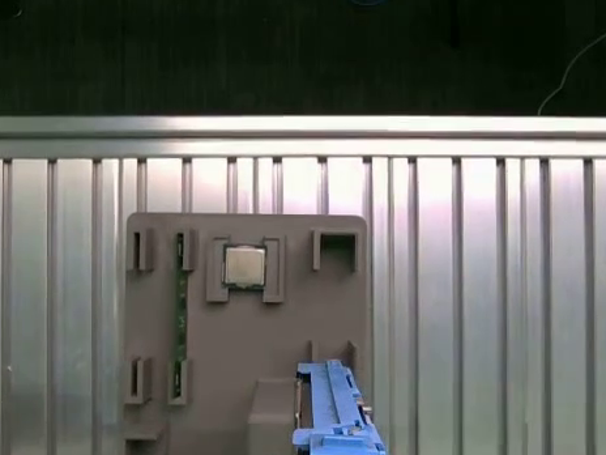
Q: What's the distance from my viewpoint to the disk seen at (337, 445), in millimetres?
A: 131 millimetres
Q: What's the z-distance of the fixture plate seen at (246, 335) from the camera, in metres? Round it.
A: 0.44 metres
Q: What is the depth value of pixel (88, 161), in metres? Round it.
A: 0.46 metres
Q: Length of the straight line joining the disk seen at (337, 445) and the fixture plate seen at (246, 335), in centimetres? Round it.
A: 31 centimetres
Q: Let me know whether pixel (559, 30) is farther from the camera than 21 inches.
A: yes
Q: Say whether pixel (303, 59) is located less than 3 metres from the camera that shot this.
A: yes
